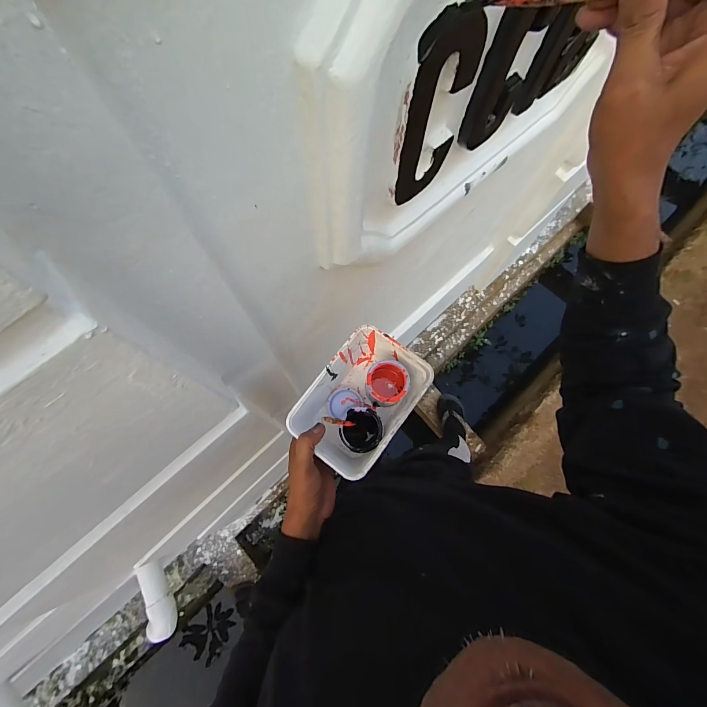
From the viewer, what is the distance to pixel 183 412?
33.6 cm

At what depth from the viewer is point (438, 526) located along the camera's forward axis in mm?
386

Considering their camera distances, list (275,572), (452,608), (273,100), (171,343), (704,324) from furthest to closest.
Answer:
(704,324) → (275,572) → (452,608) → (171,343) → (273,100)

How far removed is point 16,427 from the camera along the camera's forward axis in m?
0.20

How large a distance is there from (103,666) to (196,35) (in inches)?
72.93

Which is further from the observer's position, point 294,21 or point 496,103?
point 496,103

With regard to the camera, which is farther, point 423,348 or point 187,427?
point 423,348

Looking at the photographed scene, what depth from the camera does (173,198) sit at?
0.750 feet

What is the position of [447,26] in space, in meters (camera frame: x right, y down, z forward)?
(0.076, -0.265, 0.278)

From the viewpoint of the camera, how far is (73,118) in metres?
0.15

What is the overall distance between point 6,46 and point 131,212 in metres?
0.08

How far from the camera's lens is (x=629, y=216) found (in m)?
0.27

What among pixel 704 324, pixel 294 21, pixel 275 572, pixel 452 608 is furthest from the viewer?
pixel 704 324

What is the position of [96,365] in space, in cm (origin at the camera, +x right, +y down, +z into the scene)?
(-15.3, 0.7, 20.4)

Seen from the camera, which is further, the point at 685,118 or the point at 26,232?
the point at 685,118

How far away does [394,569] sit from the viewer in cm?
38.0

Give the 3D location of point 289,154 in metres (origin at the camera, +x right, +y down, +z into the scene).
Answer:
(-0.052, -0.160, 0.277)

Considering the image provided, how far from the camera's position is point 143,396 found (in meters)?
0.26

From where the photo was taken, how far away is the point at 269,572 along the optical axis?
0.41 metres

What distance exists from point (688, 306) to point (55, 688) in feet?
8.92

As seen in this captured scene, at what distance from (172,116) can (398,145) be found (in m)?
0.24

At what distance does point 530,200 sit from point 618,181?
97.1 centimetres

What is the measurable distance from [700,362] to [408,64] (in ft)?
5.55
